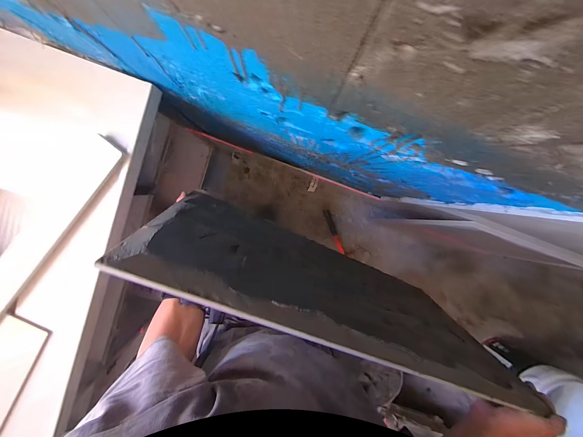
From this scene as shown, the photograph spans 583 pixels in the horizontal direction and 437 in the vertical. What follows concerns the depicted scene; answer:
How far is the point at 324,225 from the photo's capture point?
1.444 meters

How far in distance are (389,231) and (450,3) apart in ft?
4.655

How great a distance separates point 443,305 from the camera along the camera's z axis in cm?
133.4

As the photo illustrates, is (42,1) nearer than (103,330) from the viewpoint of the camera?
Yes

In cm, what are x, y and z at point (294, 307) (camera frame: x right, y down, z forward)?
(0.4, 11.4, 32.5)

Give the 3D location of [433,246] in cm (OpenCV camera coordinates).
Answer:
(78.6, 15.7, 139.6)

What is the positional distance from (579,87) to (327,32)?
15.4cm

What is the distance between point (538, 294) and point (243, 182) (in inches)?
70.22

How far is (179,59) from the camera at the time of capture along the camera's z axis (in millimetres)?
338

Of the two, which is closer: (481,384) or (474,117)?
(474,117)

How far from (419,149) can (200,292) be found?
13.36 inches

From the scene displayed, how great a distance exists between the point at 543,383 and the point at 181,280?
1485 millimetres

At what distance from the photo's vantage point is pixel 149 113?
503mm

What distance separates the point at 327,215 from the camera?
1435 mm

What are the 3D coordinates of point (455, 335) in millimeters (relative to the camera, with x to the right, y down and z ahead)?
(337, 239, 518)

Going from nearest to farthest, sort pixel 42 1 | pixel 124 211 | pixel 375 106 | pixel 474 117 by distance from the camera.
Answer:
1. pixel 474 117
2. pixel 375 106
3. pixel 42 1
4. pixel 124 211

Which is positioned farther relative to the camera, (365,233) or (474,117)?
(365,233)

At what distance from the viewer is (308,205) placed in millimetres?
1426

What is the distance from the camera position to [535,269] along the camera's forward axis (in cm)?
143.4

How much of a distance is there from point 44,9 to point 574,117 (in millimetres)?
579

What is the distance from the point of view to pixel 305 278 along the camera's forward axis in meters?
0.451

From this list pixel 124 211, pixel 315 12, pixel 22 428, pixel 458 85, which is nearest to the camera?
pixel 315 12

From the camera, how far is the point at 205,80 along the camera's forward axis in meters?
0.378
